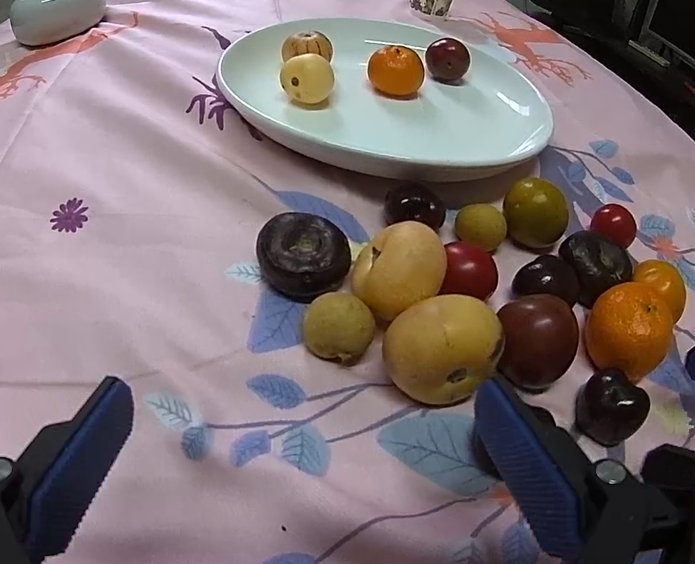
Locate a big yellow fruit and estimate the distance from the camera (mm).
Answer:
[443,348], 144 mm

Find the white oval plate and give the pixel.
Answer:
[480, 146]

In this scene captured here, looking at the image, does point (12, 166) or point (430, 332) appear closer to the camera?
point (430, 332)

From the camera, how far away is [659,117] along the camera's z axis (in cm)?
39.8

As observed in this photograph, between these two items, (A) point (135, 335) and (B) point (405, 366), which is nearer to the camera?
(B) point (405, 366)

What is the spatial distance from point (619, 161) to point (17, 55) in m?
0.674

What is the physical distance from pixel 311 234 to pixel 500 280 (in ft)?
0.331

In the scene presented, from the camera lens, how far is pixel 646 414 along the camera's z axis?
0.149m

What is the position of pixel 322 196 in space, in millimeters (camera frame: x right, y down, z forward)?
(-14, -48, 243)

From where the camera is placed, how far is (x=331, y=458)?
0.150 meters

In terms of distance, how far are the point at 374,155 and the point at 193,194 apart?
4.11 inches

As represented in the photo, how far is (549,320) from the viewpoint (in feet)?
0.530

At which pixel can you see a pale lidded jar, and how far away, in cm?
[57, 5], 36.7 cm

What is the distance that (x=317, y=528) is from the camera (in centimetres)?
13.0

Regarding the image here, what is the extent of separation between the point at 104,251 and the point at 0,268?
0.211ft

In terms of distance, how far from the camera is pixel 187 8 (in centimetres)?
46.5

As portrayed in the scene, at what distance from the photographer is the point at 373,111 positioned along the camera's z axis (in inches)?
12.11

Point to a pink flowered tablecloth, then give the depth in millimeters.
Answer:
[17,265], 185 millimeters

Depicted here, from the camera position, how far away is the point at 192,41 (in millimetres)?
387

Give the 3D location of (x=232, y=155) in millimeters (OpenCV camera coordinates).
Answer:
(-71, -79, 259)

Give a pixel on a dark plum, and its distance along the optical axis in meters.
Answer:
[448,59], 0.338 meters

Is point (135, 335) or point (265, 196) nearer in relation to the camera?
point (135, 335)
